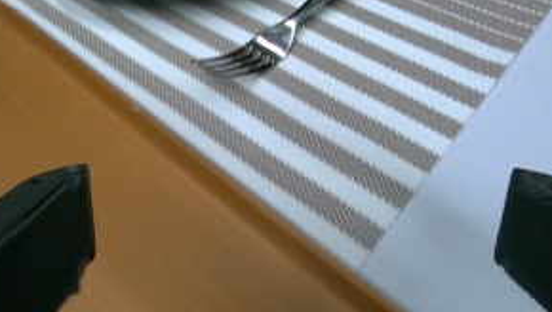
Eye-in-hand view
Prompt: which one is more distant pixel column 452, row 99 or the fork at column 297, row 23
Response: fork at column 297, row 23

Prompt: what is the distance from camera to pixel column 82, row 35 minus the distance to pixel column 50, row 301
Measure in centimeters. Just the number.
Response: 17.8

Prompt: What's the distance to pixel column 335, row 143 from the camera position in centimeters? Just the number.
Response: 19.4

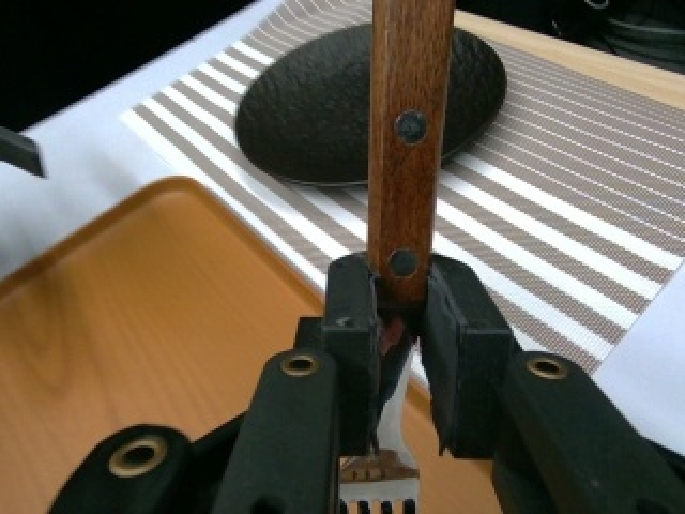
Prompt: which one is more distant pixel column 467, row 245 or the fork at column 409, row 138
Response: pixel column 467, row 245

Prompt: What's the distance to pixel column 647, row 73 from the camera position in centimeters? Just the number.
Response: 34.1

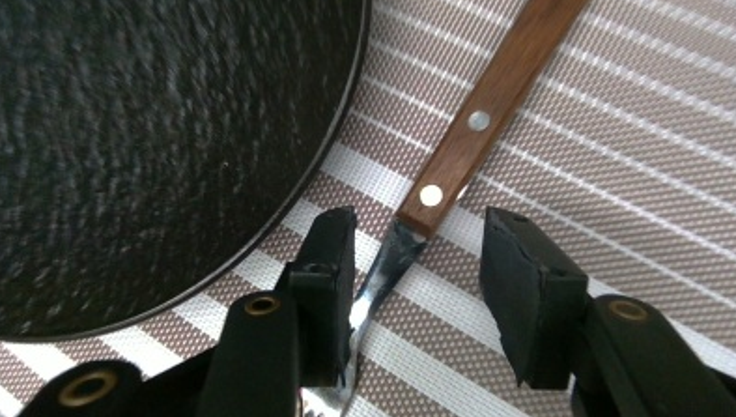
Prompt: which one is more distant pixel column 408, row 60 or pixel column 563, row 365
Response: pixel column 408, row 60

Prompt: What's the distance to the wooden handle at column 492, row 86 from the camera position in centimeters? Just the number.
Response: 12.8

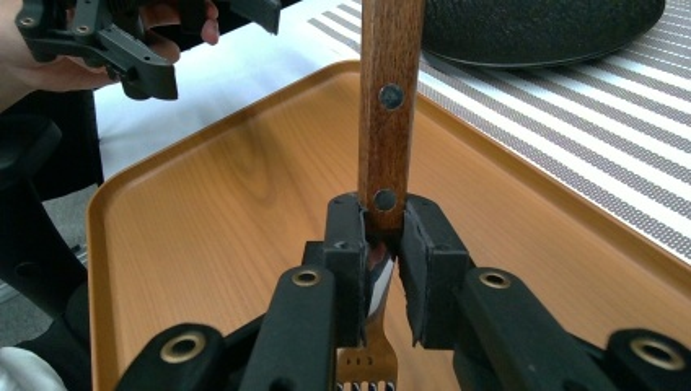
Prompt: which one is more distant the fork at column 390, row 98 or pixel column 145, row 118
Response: pixel column 145, row 118

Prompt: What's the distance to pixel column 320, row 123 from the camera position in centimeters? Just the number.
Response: 29.9

